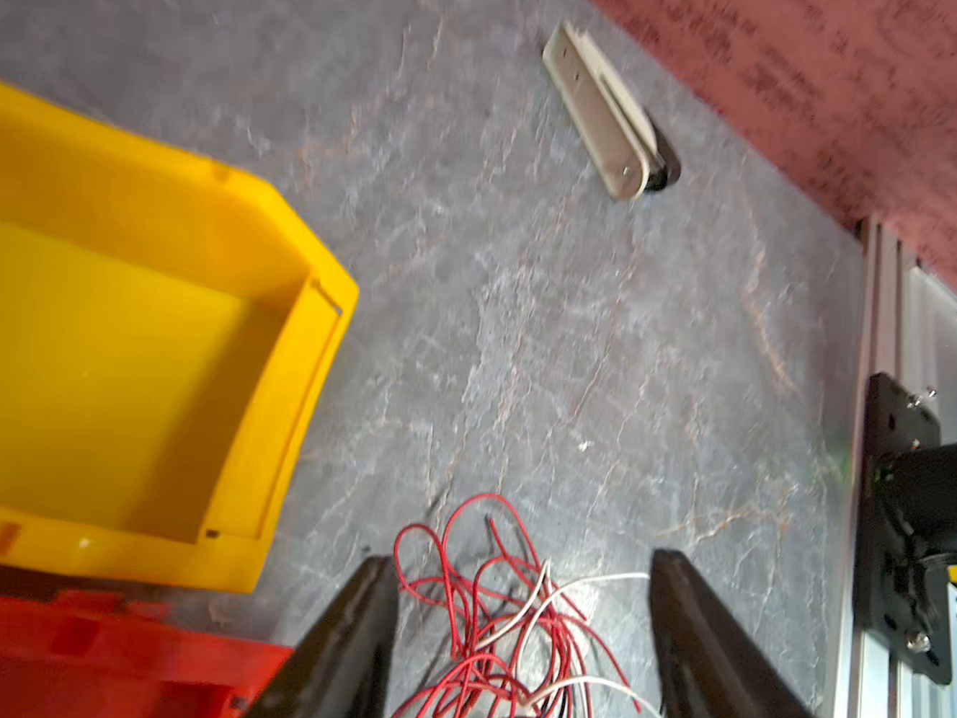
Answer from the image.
Prompt: how far forward must the claw go to be level with the yellow bin located at (x=61, y=352)
Give it in cm. Leave out the unit.
Response: 10

Prompt: Tell me if the yellow bin located at (x=61, y=352) is further right than the fingers. (yes/no)
Response: no

